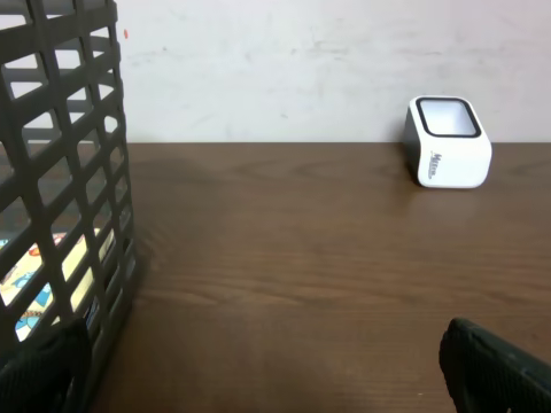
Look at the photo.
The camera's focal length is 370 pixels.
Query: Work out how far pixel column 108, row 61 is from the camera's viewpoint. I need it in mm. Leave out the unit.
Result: 214
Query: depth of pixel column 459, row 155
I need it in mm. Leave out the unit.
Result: 469
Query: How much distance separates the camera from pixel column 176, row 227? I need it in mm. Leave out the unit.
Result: 416
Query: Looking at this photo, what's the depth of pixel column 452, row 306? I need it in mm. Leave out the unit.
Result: 324
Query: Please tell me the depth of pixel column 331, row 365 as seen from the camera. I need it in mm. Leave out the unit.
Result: 274
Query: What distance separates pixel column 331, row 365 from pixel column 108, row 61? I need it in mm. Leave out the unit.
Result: 252
